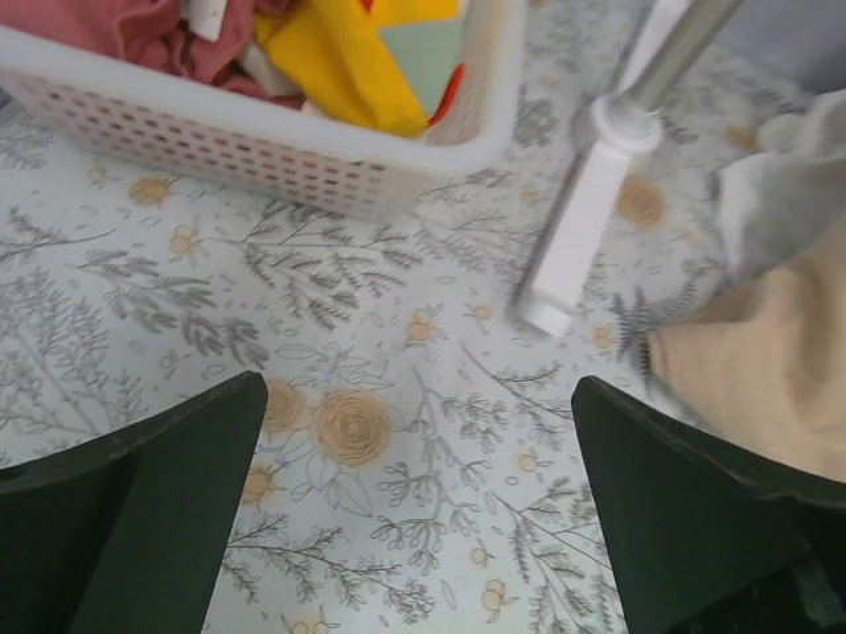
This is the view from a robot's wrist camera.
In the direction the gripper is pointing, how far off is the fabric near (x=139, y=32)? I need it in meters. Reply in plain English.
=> The approach depth from the fingertips to the fabric near (x=139, y=32) is about 0.191 m.
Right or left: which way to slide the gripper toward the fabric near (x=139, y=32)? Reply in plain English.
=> Relative to the gripper, the fabric near (x=139, y=32) is on the left.
